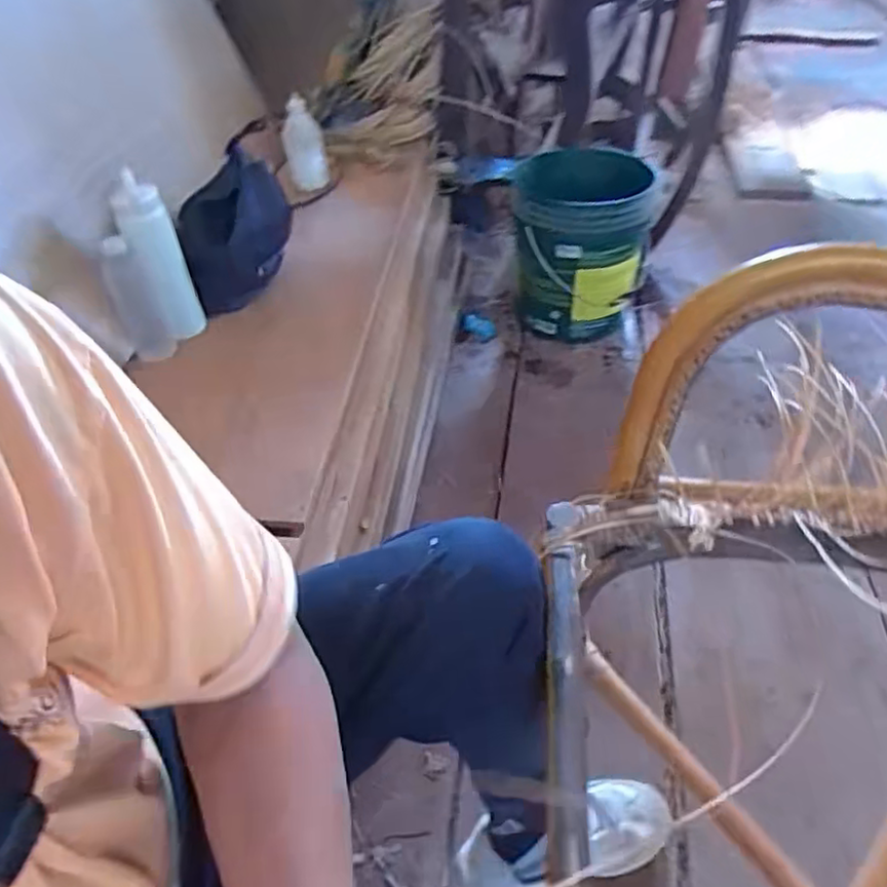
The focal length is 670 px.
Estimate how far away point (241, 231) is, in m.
0.942
